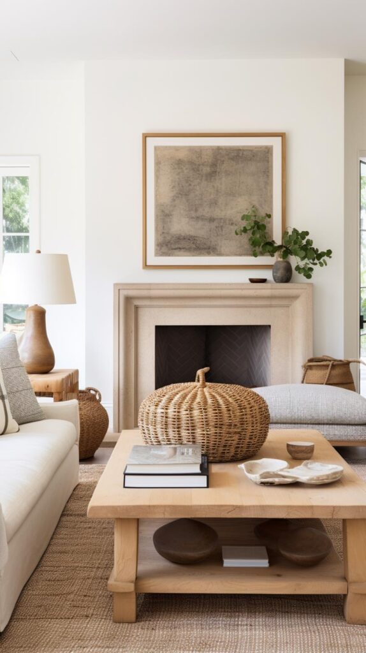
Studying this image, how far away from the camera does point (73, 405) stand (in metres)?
3.03

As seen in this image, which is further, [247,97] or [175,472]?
[247,97]

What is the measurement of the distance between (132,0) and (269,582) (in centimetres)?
331

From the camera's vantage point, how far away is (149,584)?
1.75m

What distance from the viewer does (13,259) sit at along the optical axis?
11.9 ft

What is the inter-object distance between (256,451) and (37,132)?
377 centimetres

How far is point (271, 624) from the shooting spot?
1762 millimetres

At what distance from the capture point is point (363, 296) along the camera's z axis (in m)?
5.66

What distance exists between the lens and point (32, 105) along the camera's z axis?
5031mm

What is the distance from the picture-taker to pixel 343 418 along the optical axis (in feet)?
11.6

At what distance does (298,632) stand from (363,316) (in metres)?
4.24

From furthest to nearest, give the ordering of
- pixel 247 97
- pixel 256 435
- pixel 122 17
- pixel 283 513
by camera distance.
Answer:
pixel 247 97 > pixel 122 17 > pixel 256 435 > pixel 283 513

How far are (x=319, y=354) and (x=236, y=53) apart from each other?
2275 mm

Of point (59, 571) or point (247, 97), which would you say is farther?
point (247, 97)

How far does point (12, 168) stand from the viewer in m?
5.09

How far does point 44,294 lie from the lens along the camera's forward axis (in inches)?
141

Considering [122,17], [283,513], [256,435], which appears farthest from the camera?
[122,17]

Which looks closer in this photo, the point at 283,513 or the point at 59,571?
the point at 283,513

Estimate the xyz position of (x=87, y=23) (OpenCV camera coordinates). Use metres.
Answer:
(-0.61, -1.93, 4.01)

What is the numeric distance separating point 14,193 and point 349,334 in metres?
2.94

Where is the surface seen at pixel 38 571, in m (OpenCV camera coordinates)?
(-0.49, 0.83, 2.14)

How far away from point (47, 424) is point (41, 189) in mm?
2812

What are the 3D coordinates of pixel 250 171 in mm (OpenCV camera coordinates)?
(496, -1140, 4645)
